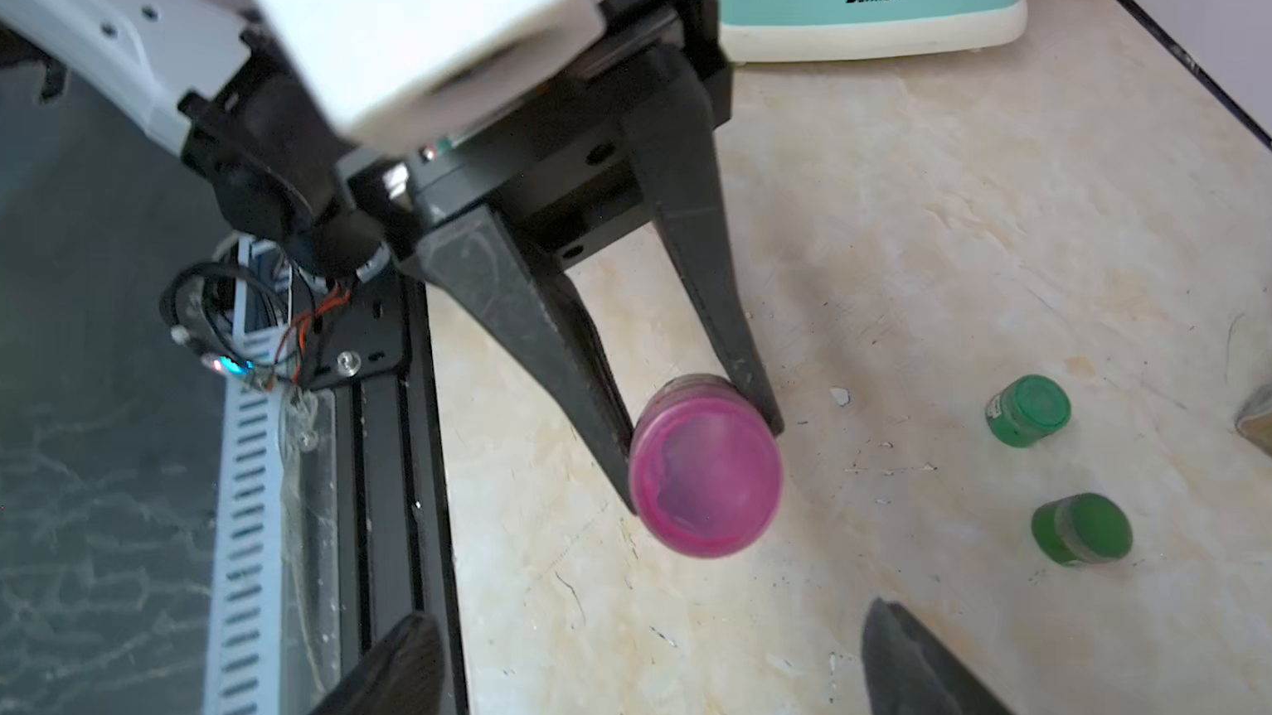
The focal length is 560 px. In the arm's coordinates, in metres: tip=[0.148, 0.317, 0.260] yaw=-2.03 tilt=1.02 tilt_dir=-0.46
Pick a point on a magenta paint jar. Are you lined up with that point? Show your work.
Magenta paint jar: at (705, 453)
Spot straight below the gripper: (652, 679)
Offset right in the picture ≈ 0.010 m
Offset up in the picture ≈ 0.033 m
Picture right, in the arm's axes = (cos(yaw), sin(yaw)) = (cos(-2.03), sin(-2.03)) = (-0.443, -0.896)
Picture up, in the arm's axes = (-sin(yaw), cos(yaw)) = (0.896, -0.443)
Move = offset right · picture right + offset up · picture up = 0.010 · (-0.443, -0.896) + 0.033 · (0.896, -0.443) = (0.025, -0.024) m
Goal = tip + move = (0.148, 0.317) + (0.025, -0.024) = (0.173, 0.293) m
Length of the move = √(0.025² + (-0.024)²) = 0.035 m
Lined up (within 0.02 m)? 0.035 ≥ 0.02, so no
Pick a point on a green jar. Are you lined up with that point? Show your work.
Green jar: at (1031, 408)
Spot straight below the gripper: (652, 679)
Offset right in the picture ≈ 0.225 m
Offset up in the picture ≈ 0.129 m
Picture right, in the arm's axes = (cos(yaw), sin(yaw)) = (cos(-2.03), sin(-2.03)) = (-0.443, -0.896)
Picture up, in the arm's axes = (-sin(yaw), cos(yaw)) = (0.896, -0.443)
Move = offset right · picture right + offset up · picture up = 0.225 · (-0.443, -0.896) + 0.129 · (0.896, -0.443) = (0.016, -0.259) m
Goal = tip + move = (0.148, 0.317) + (0.016, -0.259) = (0.164, 0.058) m
Length of the move = √(0.016² + (-0.259)²) = 0.259 m
Lined up (within 0.02 m)? 0.259 ≥ 0.02, so no
